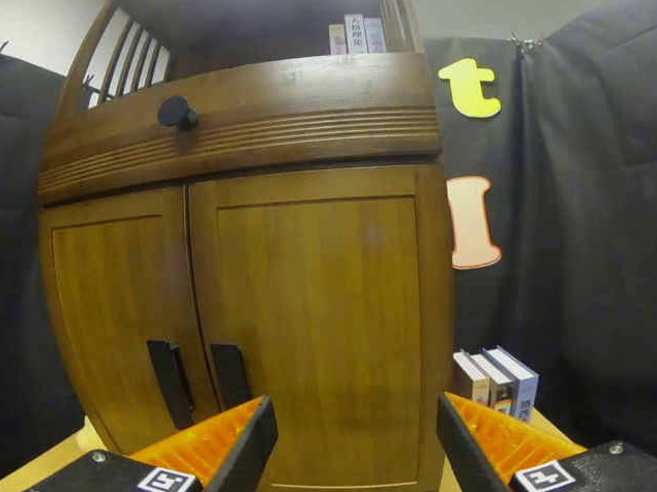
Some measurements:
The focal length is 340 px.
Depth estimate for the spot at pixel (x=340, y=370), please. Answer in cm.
37.3 centimeters
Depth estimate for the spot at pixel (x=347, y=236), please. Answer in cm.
35.5 centimeters
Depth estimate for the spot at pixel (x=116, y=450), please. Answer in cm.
44.2 centimeters
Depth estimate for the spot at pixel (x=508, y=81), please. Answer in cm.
97.4 centimeters
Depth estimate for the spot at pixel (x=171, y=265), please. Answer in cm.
38.9 centimeters
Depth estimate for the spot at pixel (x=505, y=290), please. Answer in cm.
105.4 centimeters
